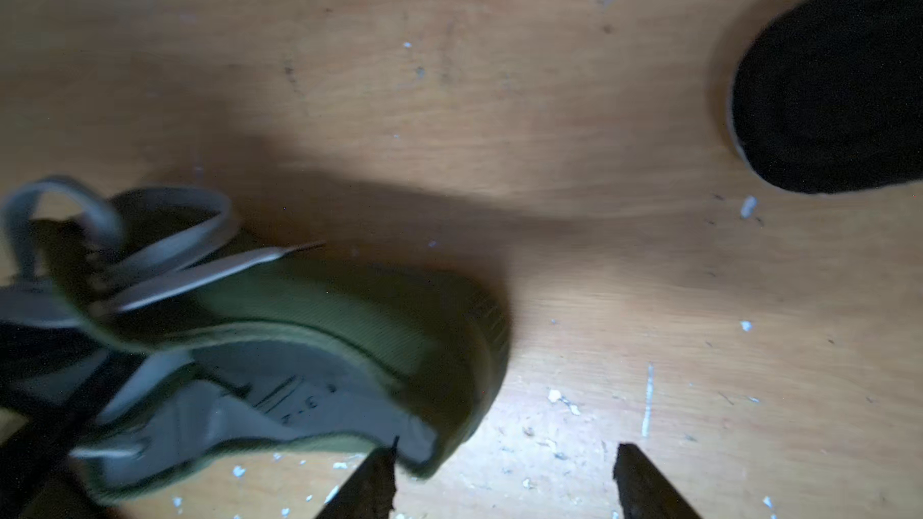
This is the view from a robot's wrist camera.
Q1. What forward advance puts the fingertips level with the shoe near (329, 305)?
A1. Looks like 0.044m.

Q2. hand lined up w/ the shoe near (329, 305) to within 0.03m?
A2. no

